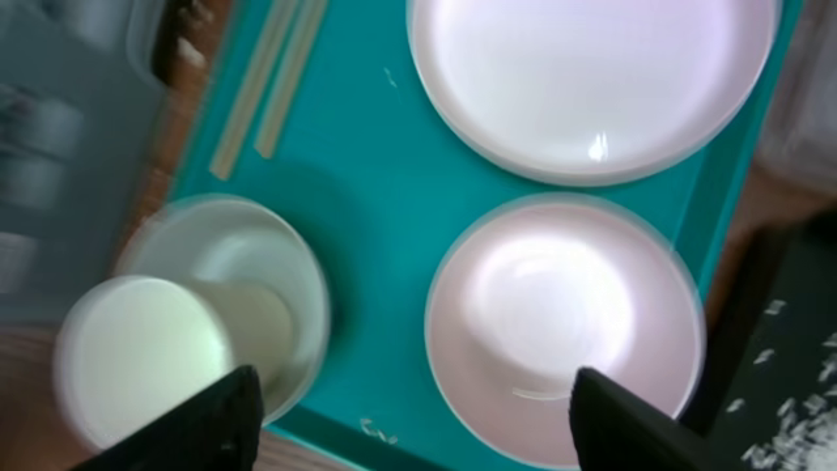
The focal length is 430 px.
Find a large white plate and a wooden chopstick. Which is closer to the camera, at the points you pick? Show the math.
Large white plate: pixel (585, 89), depth ≈ 23.9 cm
Wooden chopstick: pixel (301, 45), depth ≈ 27.1 cm
Comparison: 23.9 < 27.1
Answer: large white plate
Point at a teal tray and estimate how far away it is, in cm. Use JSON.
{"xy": [373, 178], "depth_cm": 25.9}
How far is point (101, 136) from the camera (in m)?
0.254
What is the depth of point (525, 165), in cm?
23.1
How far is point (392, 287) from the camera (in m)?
0.252
